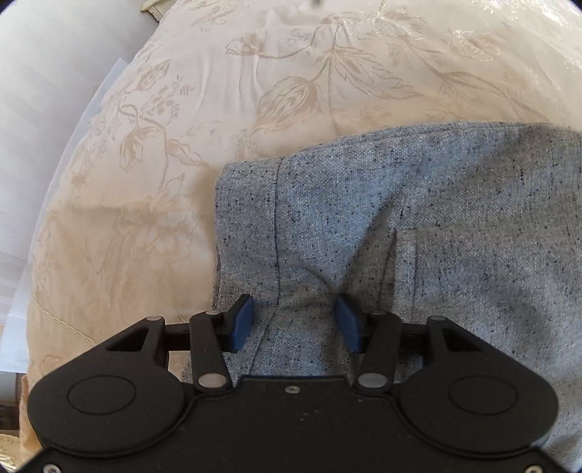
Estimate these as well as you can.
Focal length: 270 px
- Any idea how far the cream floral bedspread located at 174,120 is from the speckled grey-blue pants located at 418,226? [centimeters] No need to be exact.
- I get 21 centimeters.
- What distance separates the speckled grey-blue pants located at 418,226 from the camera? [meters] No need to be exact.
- Maybe 0.11 meters.
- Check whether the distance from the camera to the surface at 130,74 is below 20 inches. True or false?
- true
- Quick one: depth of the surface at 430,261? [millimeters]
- Maybe 107 millimeters.
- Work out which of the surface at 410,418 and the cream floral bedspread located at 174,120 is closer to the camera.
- The nearer one is the surface at 410,418.
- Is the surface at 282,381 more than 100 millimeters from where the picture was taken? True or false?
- false
